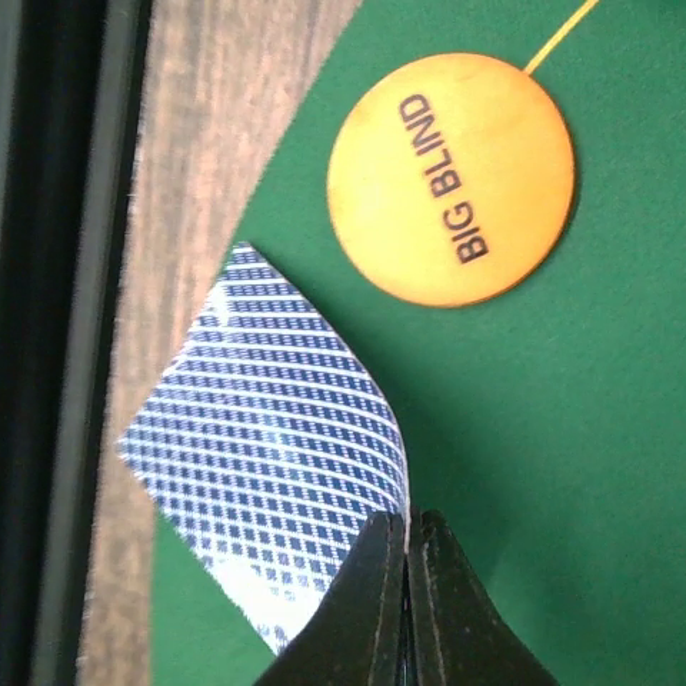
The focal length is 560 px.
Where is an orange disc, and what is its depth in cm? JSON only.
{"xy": [450, 165], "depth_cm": 10.8}
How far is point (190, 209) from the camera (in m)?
0.132
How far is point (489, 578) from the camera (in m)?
0.117
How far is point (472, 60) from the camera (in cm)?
10.5
